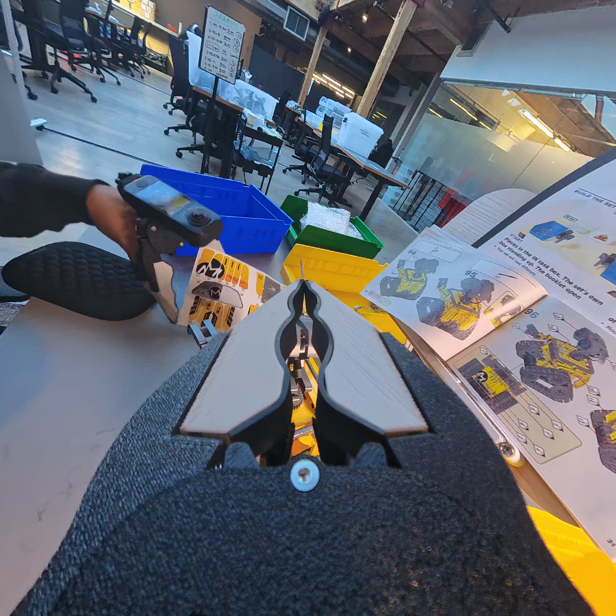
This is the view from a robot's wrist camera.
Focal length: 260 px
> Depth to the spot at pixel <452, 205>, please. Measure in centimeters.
468.9 cm
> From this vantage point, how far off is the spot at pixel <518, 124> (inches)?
147.5 in
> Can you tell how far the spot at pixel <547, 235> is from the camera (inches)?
11.8 in
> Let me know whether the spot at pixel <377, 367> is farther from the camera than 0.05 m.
yes
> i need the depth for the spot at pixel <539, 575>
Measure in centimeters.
4.2 cm
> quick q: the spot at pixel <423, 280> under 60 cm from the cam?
yes
